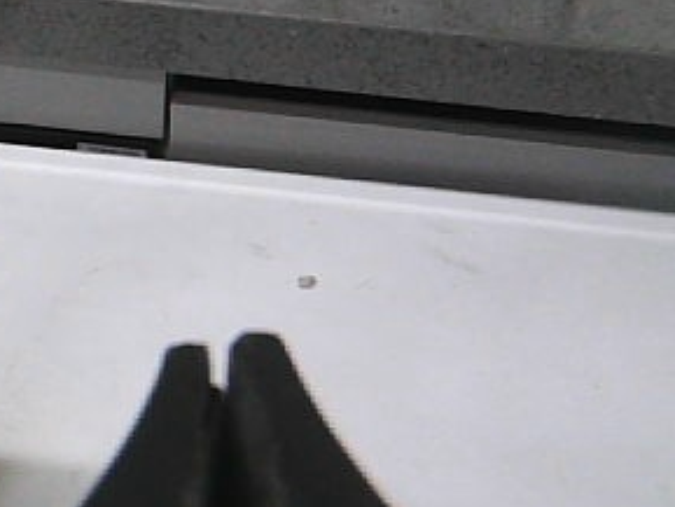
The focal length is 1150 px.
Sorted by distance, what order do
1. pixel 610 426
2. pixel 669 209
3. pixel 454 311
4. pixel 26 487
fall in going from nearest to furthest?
pixel 26 487 < pixel 610 426 < pixel 454 311 < pixel 669 209

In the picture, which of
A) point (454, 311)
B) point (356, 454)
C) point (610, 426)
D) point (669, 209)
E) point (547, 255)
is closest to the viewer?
point (356, 454)

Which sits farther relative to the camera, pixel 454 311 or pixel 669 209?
pixel 669 209

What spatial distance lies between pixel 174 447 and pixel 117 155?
543 millimetres

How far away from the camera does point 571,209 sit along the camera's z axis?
2.015 feet

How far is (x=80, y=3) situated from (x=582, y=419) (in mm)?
299

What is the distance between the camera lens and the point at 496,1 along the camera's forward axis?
1.938 feet

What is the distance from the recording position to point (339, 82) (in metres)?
0.572

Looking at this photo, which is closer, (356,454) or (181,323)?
(356,454)

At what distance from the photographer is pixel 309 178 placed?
61.1 cm

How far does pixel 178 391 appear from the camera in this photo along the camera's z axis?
101mm

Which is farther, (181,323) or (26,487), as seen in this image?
(181,323)

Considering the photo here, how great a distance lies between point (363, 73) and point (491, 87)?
6.3cm

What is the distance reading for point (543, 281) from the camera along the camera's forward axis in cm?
56.2

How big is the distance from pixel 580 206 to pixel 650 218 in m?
0.034

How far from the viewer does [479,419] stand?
0.482 meters

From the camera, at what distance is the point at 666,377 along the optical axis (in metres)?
0.516

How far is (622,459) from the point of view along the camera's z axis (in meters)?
0.475

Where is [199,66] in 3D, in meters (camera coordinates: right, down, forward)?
(-0.069, -0.094, 0.570)

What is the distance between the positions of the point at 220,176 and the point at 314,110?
61 mm

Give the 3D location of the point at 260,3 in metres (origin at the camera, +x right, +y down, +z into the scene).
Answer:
(-0.038, -0.124, 0.563)

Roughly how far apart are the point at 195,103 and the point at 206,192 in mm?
50

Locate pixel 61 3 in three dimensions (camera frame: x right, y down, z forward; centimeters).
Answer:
(-13.6, -12.3, 55.2)
